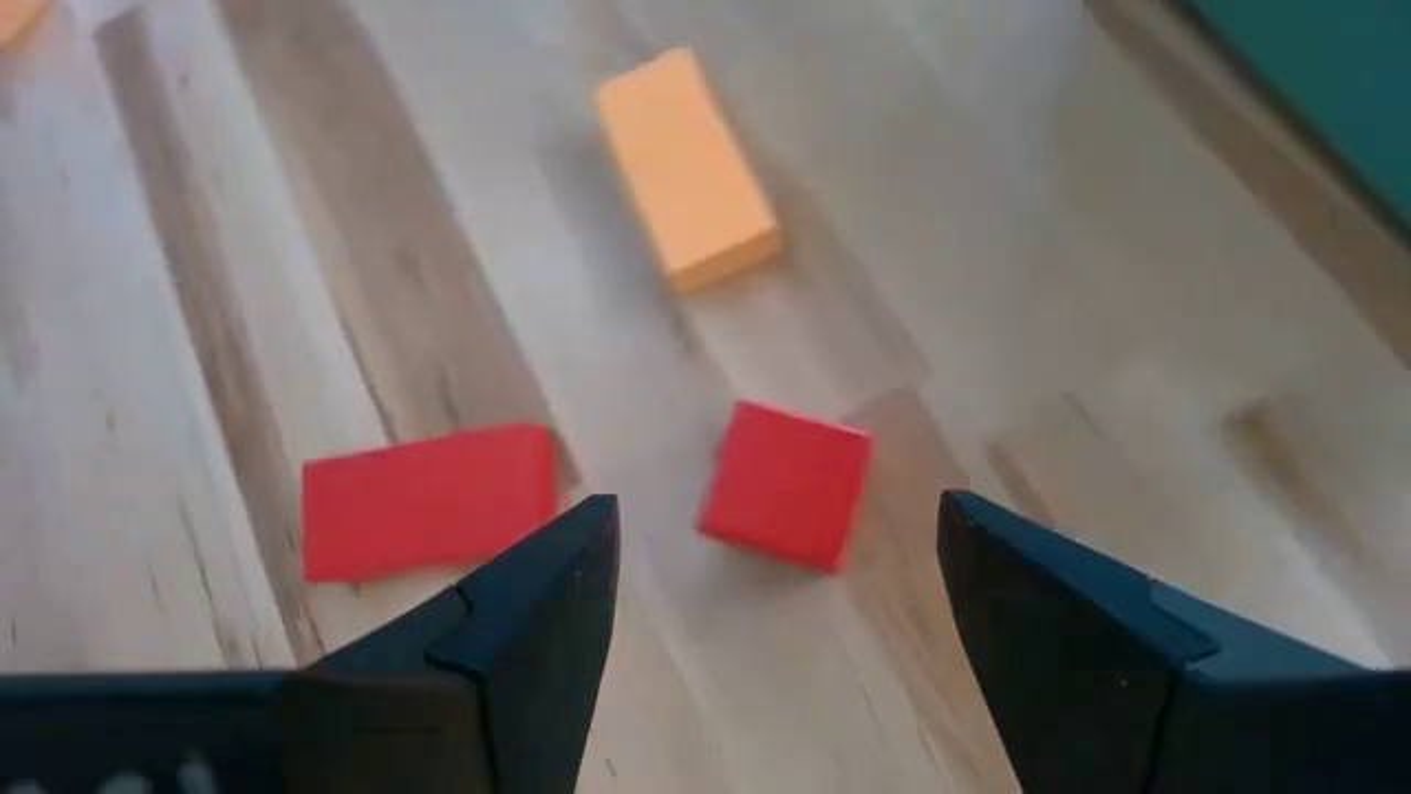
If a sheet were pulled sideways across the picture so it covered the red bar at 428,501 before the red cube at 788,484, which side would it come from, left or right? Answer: left
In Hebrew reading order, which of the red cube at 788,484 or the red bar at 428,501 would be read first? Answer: the red cube
